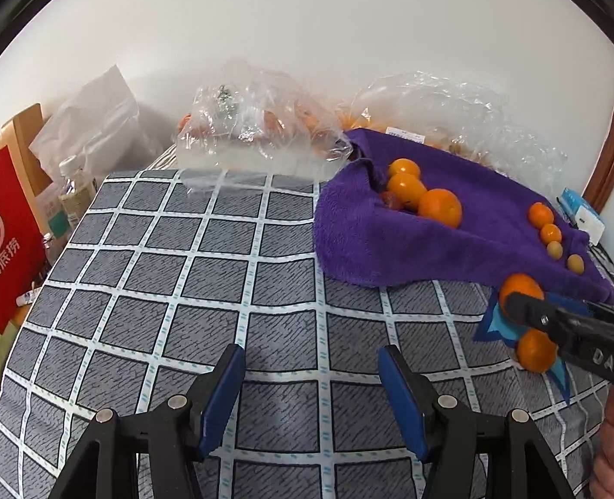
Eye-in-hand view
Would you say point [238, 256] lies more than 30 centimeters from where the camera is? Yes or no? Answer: no
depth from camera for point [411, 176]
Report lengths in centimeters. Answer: 22.0 centimeters
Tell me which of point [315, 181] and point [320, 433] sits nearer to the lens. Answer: point [320, 433]
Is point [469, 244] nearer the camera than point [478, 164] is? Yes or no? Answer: yes
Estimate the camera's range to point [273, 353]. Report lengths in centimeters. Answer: 12.2 centimeters
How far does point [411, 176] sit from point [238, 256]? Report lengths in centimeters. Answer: 16.3 centimeters
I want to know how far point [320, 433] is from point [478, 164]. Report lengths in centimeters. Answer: 37.3 centimeters
